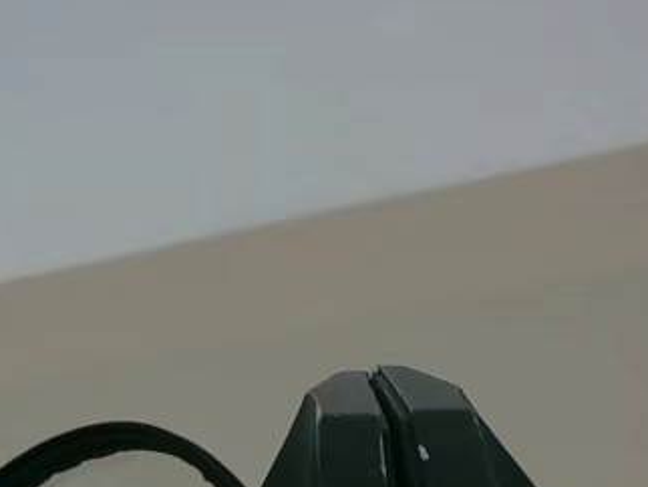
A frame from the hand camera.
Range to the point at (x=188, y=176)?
The camera is 60.0cm from the point at (x=188, y=176).

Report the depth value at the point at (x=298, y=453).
7.4cm or so.

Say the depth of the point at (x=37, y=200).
61.1cm from the camera.

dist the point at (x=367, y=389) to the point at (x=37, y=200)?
57.5cm

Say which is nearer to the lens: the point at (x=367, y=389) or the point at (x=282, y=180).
The point at (x=367, y=389).

